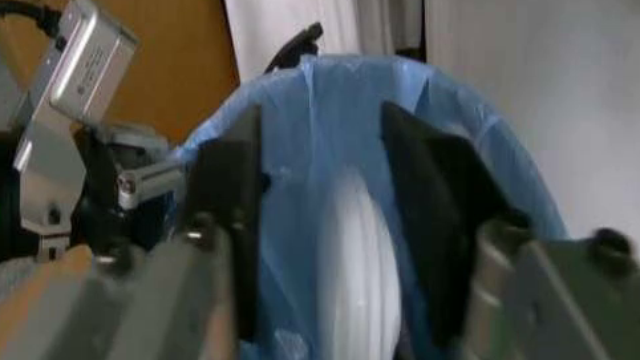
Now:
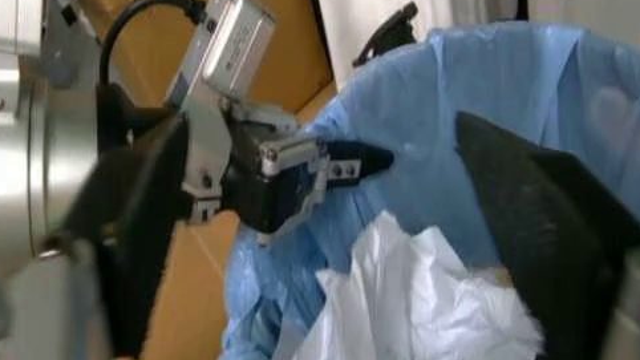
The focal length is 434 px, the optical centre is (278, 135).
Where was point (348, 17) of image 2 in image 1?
[257, 31]
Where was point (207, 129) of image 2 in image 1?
[54, 158]
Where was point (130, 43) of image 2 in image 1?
[16, 37]
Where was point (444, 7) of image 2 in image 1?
[350, 30]
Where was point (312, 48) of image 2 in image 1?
[223, 59]
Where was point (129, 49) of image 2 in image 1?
[14, 45]
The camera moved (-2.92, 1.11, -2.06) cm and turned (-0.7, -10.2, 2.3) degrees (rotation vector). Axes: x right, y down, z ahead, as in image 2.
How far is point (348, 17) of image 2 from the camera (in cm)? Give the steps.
In image 1: (257, 31)
Lens distortion: small, but non-square pixels can throw off triangulation
Depth by eye ≈ 67.4 cm
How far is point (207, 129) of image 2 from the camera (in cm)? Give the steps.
In image 1: (54, 158)
Lens distortion: small
Without the rotation = (54, 158) rotated by (0.7, 10.2, -2.3) degrees = (145, 158)
Parallax in x = 145 − 207 = -62 px
Pixels from centre = 145 − 278 = -133 px
Depth = (focal length × move right − pixels from centre × move ahead) / parallax = (434 × (-2.92) − (-133) × (-2.06)) / (-62) = (-1267.28 − 273.98) / (-62) = -1541.26 / (-62) = 24.9 cm
